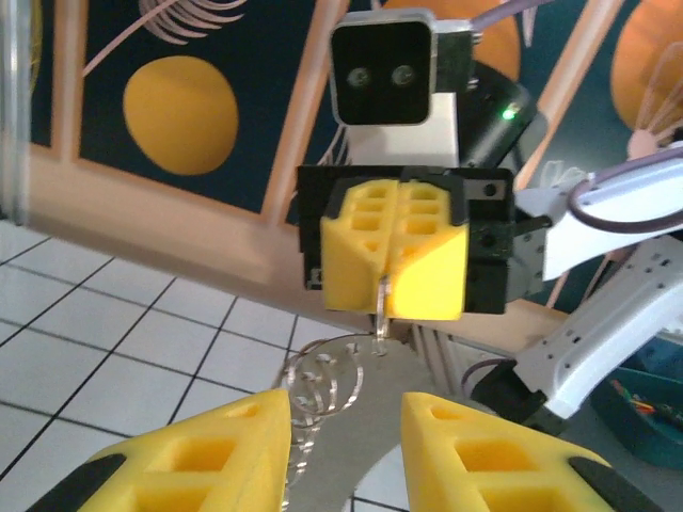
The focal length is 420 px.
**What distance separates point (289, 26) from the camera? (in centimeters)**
59.4cm

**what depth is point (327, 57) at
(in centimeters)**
61.0cm

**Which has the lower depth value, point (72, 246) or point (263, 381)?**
Point (263, 381)

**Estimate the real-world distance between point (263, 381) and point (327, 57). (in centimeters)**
46.0cm

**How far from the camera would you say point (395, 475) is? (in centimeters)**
46.7cm

